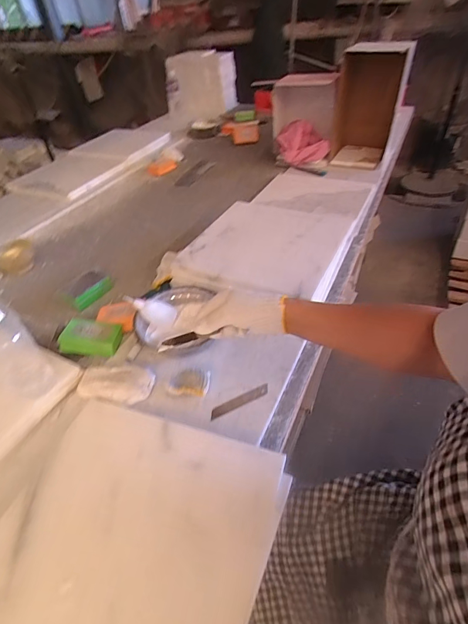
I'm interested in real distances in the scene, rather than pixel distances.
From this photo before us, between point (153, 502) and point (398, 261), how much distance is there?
1.972 meters

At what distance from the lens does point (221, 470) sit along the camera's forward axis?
1.493ft

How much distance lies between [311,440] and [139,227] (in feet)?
3.056

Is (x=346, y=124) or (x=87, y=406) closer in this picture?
(x=87, y=406)

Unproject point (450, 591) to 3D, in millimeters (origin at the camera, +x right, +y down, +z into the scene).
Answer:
(124, 159, 205)

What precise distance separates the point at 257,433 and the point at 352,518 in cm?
15.9

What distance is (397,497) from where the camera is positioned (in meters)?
0.439

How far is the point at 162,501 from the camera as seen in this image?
43.2 centimetres

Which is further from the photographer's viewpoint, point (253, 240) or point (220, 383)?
point (253, 240)

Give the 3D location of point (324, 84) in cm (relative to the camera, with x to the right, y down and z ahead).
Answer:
(26.8, -67.6, 106.9)

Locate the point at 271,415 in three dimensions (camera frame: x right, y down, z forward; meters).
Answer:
(0.055, 0.151, 0.524)

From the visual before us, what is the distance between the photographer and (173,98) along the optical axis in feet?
5.685

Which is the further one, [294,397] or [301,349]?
[301,349]

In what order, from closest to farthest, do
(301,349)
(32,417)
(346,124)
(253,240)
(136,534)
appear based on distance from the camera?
(136,534) < (32,417) < (301,349) < (253,240) < (346,124)

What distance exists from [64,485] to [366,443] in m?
1.111

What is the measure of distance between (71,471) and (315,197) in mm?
875

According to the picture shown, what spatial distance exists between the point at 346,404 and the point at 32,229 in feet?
3.865

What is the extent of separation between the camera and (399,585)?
26.0cm

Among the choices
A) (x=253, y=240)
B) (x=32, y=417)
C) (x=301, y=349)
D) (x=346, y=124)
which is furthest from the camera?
(x=346, y=124)

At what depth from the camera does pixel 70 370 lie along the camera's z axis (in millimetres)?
578

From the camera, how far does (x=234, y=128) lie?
1527mm

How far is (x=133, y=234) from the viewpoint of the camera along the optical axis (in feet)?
3.049

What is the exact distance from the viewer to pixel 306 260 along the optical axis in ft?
2.408
